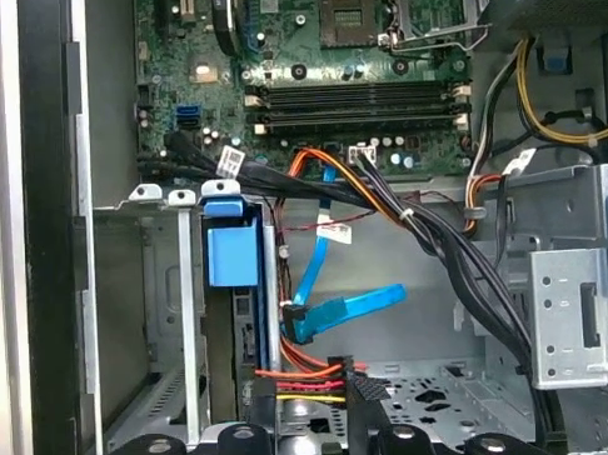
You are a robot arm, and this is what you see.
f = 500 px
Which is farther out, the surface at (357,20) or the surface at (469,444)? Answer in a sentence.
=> It's the surface at (357,20).
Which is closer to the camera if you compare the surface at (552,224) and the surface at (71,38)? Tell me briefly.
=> Closer: the surface at (71,38)
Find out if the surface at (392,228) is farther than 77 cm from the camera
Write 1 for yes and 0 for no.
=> 0
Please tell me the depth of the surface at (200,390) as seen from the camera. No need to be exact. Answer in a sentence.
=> The camera is 23 cm from the surface at (200,390).
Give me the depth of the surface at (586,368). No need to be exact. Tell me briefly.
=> Close to 22 cm.
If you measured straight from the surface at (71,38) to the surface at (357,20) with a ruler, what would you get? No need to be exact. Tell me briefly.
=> About 22 cm.
